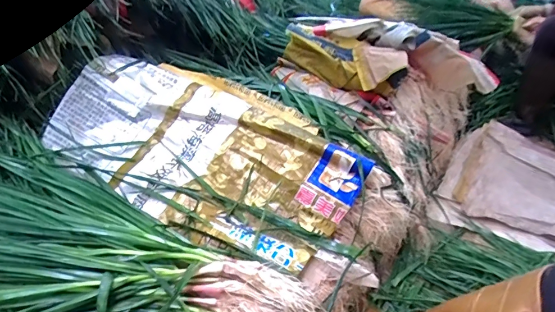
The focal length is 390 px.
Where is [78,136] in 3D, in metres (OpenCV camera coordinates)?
(-0.393, -0.039, 0.767)

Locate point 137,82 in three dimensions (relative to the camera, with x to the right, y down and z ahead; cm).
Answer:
(-28.8, -15.2, 79.8)

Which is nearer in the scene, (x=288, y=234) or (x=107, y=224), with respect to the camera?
(x=107, y=224)

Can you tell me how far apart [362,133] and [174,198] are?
48.0 cm

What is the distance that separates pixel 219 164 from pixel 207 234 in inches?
6.29

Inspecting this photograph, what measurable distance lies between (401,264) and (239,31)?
2.428 ft

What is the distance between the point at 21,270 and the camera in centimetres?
53.0

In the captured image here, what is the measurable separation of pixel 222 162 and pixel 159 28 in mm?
409

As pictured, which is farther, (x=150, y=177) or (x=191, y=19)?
(x=191, y=19)

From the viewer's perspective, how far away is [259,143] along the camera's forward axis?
77.2 centimetres

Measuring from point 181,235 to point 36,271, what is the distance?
20.5 centimetres

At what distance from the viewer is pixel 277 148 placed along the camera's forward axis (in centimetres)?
76.5

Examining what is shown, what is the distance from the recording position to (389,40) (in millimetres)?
956

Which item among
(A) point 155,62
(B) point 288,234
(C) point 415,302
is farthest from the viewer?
(A) point 155,62

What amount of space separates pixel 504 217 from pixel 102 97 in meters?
1.08

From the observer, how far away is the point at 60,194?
2.157ft

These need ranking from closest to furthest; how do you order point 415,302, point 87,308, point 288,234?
point 87,308 → point 288,234 → point 415,302

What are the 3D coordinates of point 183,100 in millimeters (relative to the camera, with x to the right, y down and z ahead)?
(-194, -116, 804)

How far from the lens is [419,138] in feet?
3.14

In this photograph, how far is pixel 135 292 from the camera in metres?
0.55

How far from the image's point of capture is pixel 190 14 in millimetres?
913

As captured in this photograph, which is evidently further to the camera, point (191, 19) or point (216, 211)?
point (191, 19)

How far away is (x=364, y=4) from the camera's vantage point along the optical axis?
1.72 meters
